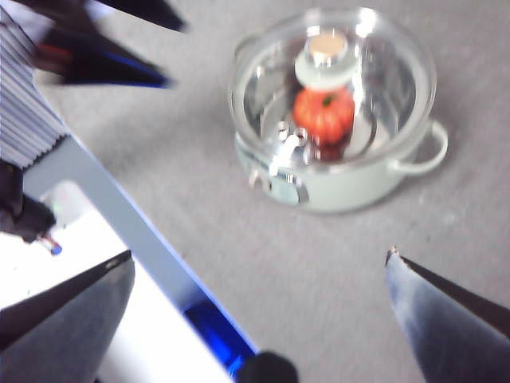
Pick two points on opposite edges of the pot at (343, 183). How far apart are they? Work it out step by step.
True size ≈ 22.9 cm
Edges: (234, 129), (436, 89)
Size in pixels = sqrt((436 - 234)^2 + (129 - 89)^2) = 206 px
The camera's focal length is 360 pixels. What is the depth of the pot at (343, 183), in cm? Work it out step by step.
Distance = focal length * true size / size in pixels = 360 * 22.9 / 206 = 40.0 cm
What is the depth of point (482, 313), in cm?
8.8
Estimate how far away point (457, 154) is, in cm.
50.4
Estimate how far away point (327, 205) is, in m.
0.453
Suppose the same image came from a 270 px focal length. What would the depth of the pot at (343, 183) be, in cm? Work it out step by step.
Distance = focal length * true size / size in pixels = 270 * 22.9 / 206 = 30.0 cm
